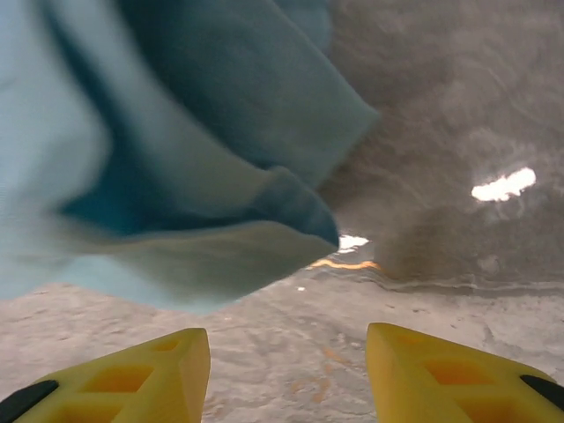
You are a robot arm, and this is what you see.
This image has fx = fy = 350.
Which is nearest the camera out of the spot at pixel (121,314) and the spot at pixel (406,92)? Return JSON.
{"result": "spot at pixel (406,92)"}
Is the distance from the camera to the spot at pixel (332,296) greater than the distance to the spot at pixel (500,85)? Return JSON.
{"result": true}
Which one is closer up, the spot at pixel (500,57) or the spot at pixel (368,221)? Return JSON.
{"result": "spot at pixel (500,57)"}
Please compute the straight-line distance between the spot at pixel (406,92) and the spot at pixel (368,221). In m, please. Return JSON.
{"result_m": 0.036}
